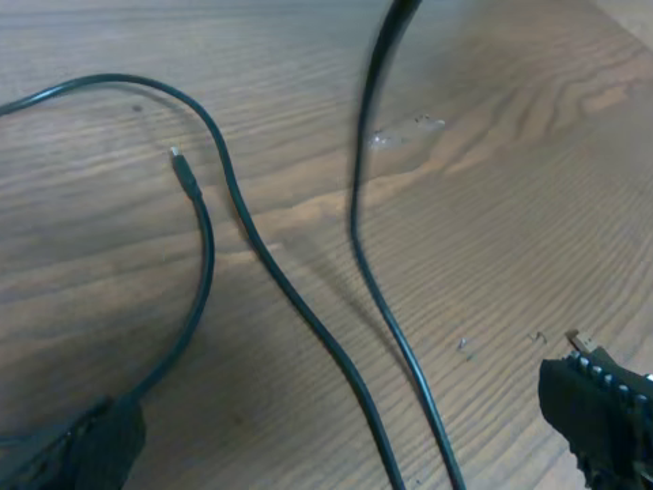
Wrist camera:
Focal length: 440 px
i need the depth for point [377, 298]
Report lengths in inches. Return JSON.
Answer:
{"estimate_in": 9.5}
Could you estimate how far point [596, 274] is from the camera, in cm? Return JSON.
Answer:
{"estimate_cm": 31.3}
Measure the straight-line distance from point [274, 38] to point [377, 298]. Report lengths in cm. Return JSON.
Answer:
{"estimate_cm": 22.9}
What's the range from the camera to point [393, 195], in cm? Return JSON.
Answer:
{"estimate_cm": 29.1}
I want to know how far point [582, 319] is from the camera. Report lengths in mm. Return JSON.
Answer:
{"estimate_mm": 285}
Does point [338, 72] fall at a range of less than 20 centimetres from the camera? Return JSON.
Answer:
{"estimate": false}
